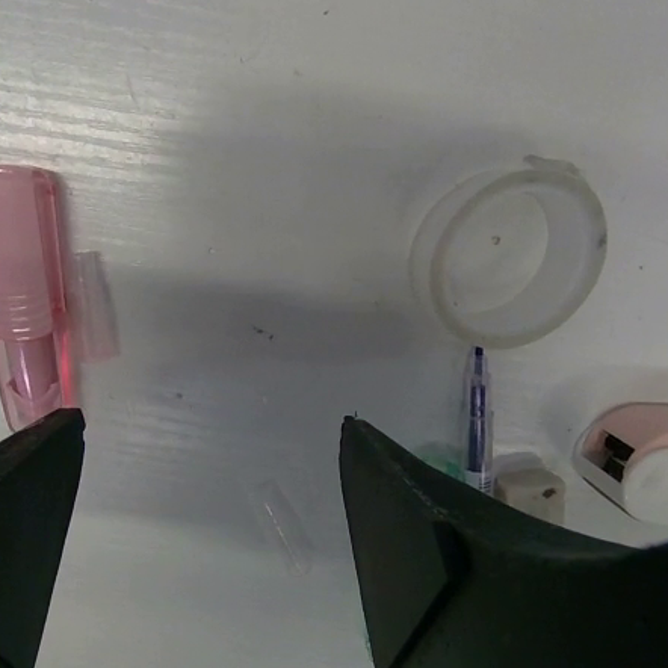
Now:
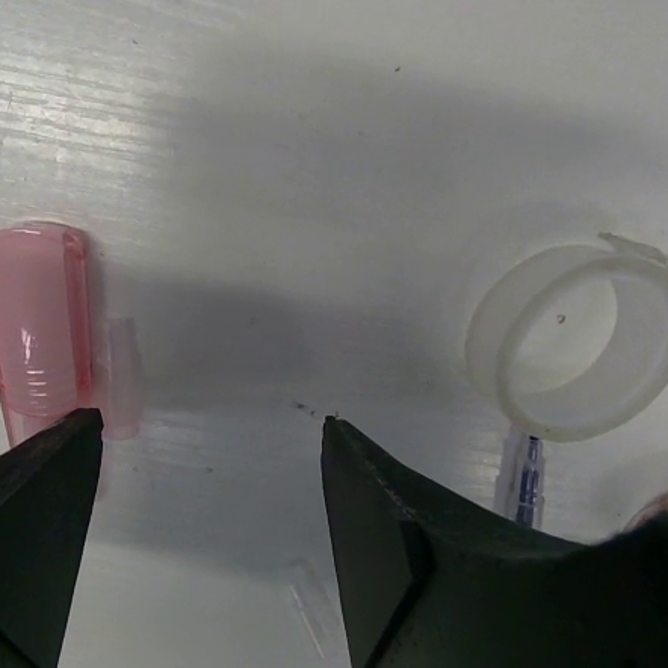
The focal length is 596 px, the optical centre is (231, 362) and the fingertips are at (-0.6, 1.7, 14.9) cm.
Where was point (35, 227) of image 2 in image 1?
[9, 168]
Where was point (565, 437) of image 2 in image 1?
[506, 344]
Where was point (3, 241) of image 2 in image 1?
out of view
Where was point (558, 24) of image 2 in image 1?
out of view
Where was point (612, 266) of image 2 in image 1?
[531, 179]
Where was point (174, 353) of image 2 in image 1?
[139, 282]
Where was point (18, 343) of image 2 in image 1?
out of view
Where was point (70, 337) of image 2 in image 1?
[43, 266]
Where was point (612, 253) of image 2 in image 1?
[531, 168]
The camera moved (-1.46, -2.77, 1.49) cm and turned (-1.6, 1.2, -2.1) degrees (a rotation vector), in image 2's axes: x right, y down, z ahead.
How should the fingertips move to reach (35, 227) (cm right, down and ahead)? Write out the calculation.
Match in image 1: (9, 168)
Lens distortion: small
With the camera's turn undone = (9, 168) rotated by (1.6, -1.2, 2.1) degrees = (0, 139)
Disparity in y = 139 - 227 = -88 px
Pixels from centre = 139 - 362 = -223 px
Depth = (focal length · move down - pixels from centre · move ahead) / disparity = (596 · (-2.77) - (-223) · 1.49) / (-88) = (-1650.92 - (-332.27)) / (-88) = -1318.65 / (-88) = 15.0 cm
Right of the camera = (x - centre x) · depth / focal length = (35 - 231) · 15.0 / 596 = -4.9 cm
Down from the camera = (y - centre y) · depth / focal length = (227 - 362) · 15.0 / 596 = -3.4 cm
From the fingertips = (right, down, depth) - fingertips = (-4.9, -3.4, 15.0) - (-0.6, 1.7, 14.9) = (-4.3, -5.1, 0.1) cm
Between the fingers? no
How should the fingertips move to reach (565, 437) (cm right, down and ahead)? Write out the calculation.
Match in image 1: (506, 344)
Lens distortion: small
With the camera's turn undone = (506, 344) rotated by (1.6, -1.2, 2.1) degrees = (492, 337)
Disparity in y = 337 - 437 = -100 px
Pixels from centre = 337 - 362 = -25 px
Depth = (focal length · move down - pixels from centre · move ahead) / disparity = (596 · (-2.77) - (-25) · 1.49) / (-100) = (-1650.92 - (-37.25)) / (-100) = -1613.67 / (-100) = 16.1 cm
Right of the camera = (x - centre x) · depth / focal length = (565 - 231) · 16.1 / 596 = 9.0 cm
Down from the camera = (y - centre y) · depth / focal length = (437 - 362) · 16.1 / 596 = 2.0 cm
From the fingertips = (right, down, depth) - fingertips = (9.0, 2.0, 16.1) - (-0.6, 1.7, 14.9) = (9.6, 0.3, 1.2) cm
Between the fingers? no
